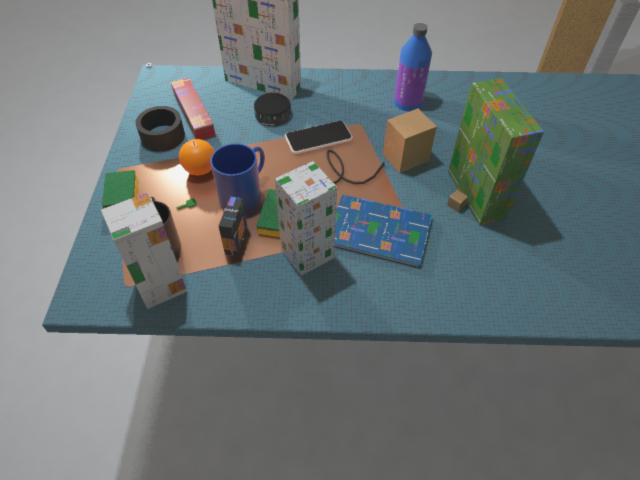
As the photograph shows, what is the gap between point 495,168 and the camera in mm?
947

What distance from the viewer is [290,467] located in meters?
1.468

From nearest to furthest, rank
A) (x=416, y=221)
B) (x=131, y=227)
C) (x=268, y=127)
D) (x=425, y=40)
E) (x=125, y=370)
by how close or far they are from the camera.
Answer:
(x=131, y=227) < (x=416, y=221) < (x=425, y=40) < (x=268, y=127) < (x=125, y=370)

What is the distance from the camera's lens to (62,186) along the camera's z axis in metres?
2.108

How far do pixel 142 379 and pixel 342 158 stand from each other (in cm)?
95.3

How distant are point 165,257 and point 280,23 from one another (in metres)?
0.588

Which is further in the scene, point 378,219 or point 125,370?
point 125,370

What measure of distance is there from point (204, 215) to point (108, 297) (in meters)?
0.239

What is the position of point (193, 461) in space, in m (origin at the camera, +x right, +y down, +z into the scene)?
(-0.348, 0.610, 1.477)

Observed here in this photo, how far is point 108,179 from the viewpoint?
1.086 m

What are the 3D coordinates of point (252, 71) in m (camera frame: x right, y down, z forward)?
(-0.161, -0.401, 1.276)

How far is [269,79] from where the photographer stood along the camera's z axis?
1273mm

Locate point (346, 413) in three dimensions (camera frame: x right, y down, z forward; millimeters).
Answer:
(77, 504, 1560)

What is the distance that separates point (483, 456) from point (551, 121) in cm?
91.2

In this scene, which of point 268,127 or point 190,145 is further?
point 268,127

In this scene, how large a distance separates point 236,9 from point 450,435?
1.243 metres

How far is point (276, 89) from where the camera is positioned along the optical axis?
1288 mm

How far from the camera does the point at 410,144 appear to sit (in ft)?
3.564

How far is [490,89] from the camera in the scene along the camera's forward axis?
95.3 cm

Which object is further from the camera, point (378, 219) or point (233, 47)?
point (233, 47)

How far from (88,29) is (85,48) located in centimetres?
17.5

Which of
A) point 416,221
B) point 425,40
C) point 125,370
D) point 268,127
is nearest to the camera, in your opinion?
point 416,221

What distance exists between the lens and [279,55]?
120.8 centimetres
